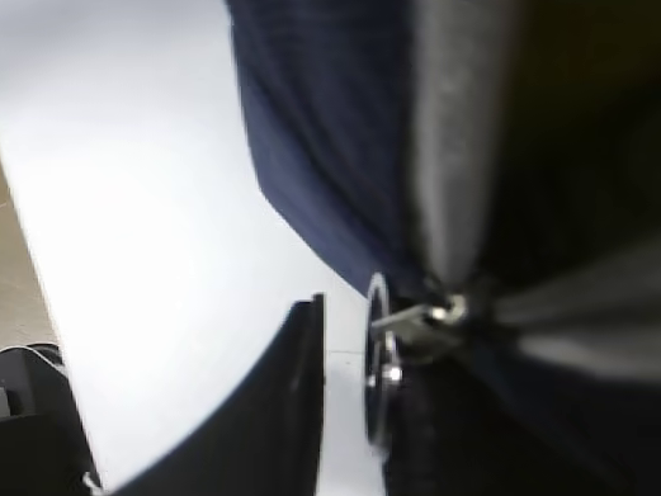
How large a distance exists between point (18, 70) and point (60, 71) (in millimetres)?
15

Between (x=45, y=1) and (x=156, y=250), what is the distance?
0.12 m

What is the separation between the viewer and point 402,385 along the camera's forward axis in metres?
0.09

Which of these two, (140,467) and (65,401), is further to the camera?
(65,401)

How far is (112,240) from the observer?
0.20m

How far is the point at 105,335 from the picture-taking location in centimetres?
18.6

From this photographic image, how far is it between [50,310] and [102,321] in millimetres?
16

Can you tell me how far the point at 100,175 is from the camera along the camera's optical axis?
0.21 metres

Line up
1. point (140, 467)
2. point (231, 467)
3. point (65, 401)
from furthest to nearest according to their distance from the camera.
point (65, 401)
point (140, 467)
point (231, 467)

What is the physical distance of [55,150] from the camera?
8.25 inches

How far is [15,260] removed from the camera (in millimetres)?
995

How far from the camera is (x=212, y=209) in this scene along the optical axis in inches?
7.89

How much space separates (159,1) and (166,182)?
78mm

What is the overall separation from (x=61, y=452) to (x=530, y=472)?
2.474 feet

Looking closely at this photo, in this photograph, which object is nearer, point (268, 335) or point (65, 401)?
point (268, 335)

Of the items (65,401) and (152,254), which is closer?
(152,254)

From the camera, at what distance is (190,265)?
19.4 cm

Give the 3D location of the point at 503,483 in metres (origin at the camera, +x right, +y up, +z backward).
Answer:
(0.018, -0.024, -0.065)

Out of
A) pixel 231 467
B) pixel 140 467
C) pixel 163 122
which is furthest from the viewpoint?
pixel 163 122

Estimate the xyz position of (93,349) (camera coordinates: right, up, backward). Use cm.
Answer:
(-6.8, -2.9, -18.4)

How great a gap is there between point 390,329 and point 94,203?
0.13 metres

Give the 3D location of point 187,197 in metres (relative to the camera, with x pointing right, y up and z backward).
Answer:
(-0.046, 0.016, -0.202)

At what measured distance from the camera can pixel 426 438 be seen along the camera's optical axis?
0.244 ft
